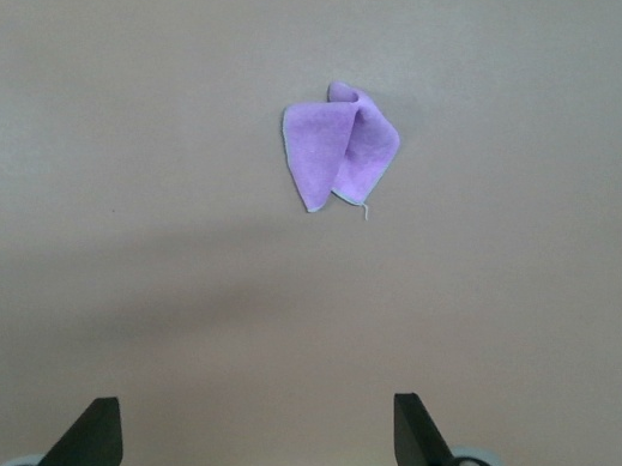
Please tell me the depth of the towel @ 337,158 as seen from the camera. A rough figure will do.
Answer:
Its depth is about 23 inches.
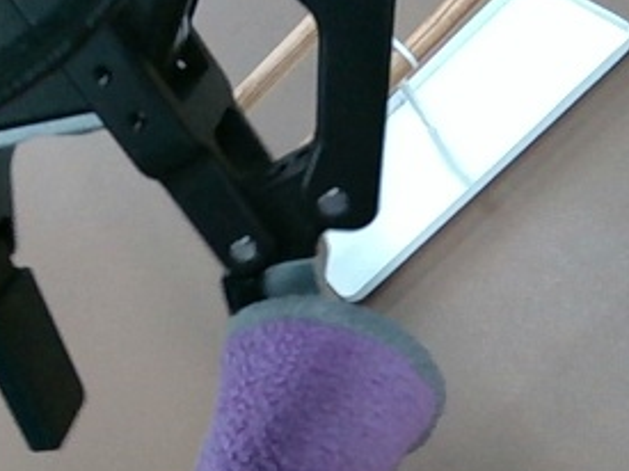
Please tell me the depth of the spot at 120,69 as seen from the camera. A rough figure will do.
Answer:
Its depth is about 6 inches.
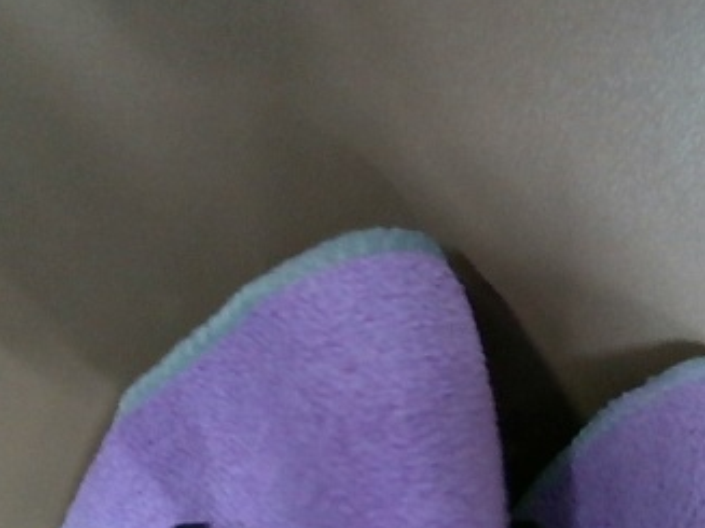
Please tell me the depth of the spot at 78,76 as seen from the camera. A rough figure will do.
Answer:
Its depth is about 6 inches.
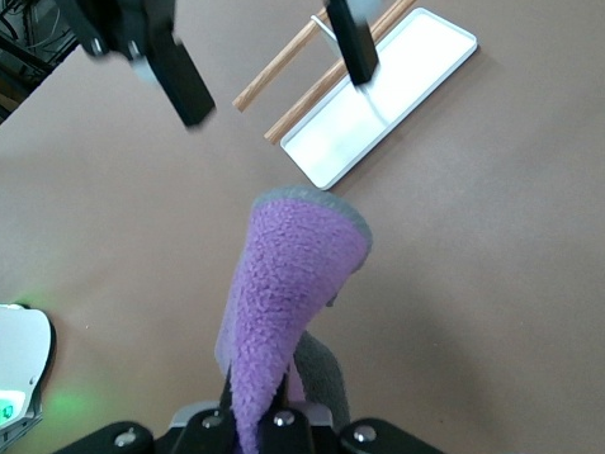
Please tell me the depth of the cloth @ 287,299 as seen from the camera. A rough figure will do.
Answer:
Its depth is about 6 inches.
